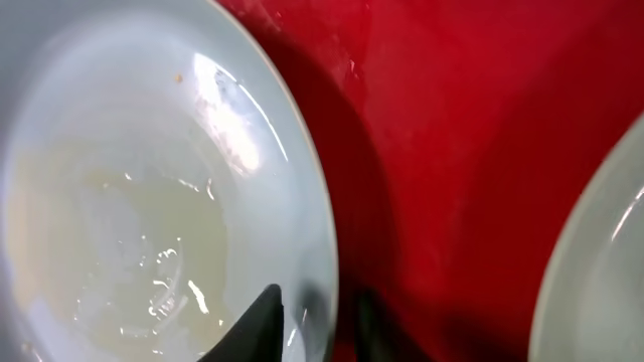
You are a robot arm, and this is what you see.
The end effector reaches the white plate at pixel (166, 210) with its fingertips after moving 56 mm to the left, 11 mm up and 31 mm forward.
